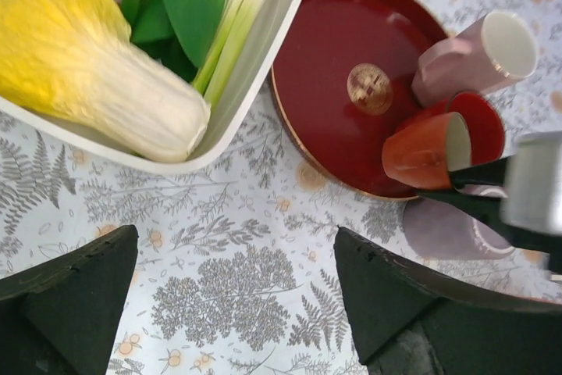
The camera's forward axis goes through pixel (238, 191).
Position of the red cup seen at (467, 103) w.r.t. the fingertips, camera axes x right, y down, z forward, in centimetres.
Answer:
[26.5, -11.9, 23.2]
